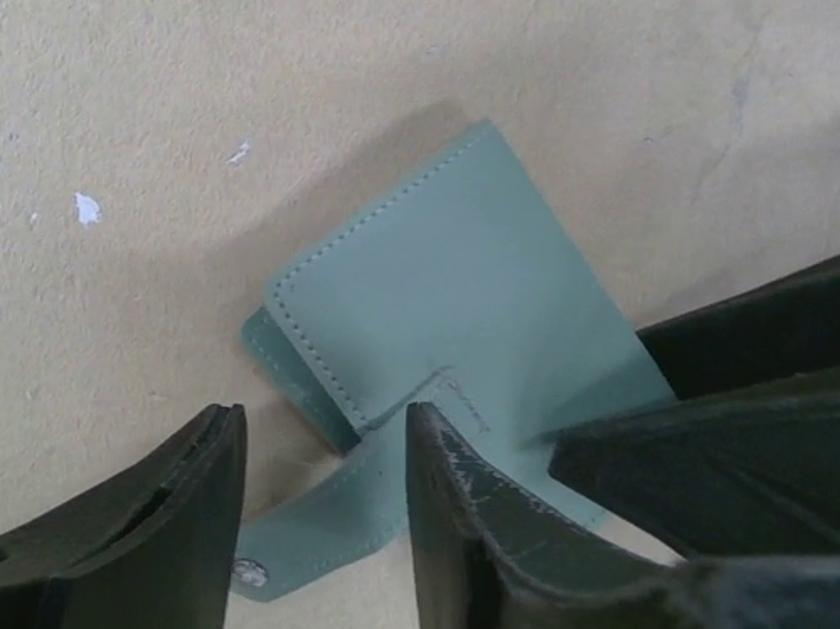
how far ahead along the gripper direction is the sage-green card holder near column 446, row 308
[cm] 3.3 cm
